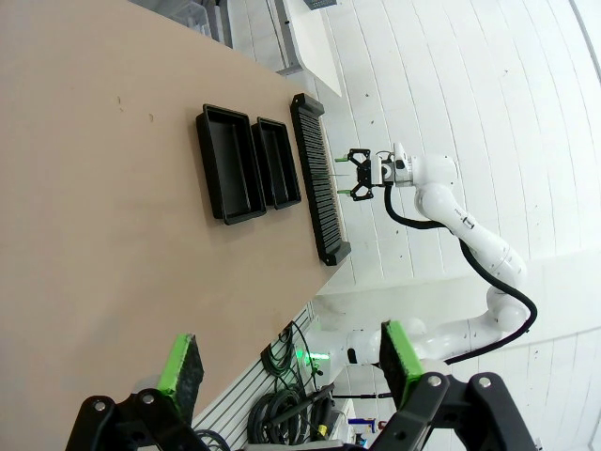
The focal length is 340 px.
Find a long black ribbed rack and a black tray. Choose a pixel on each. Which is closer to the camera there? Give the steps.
Long black ribbed rack: at (305, 108), depth ~ 90.1 cm
Black tray: at (228, 152), depth ~ 57.6 cm
Compare the depths: 57.6 < 90.1
Answer: black tray
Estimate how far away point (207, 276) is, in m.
0.481
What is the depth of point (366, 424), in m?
1.155
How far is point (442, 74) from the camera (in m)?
1.725
